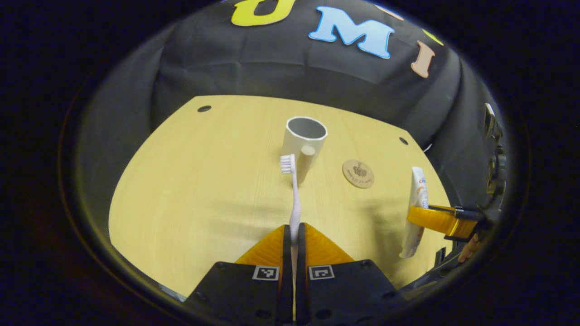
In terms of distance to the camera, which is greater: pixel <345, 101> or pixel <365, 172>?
pixel <345, 101>
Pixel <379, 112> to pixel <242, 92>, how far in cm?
68.7
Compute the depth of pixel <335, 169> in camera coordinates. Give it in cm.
32.6
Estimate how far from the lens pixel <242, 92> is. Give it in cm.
58.7
